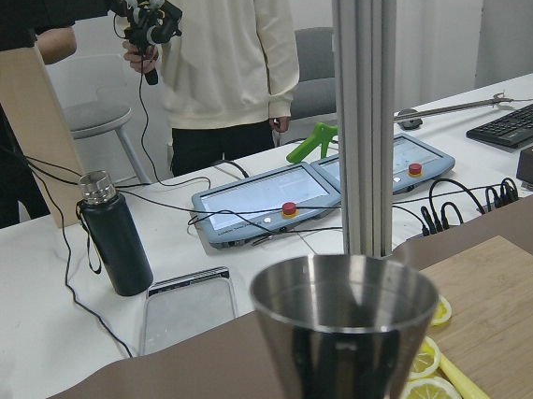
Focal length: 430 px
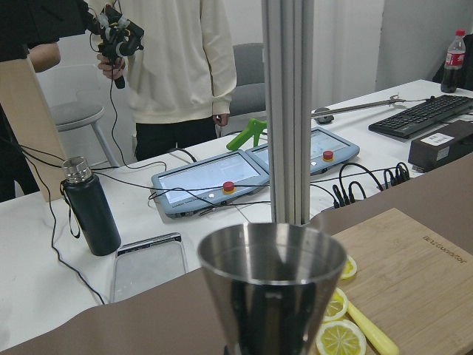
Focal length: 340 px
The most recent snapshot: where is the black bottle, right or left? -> Left
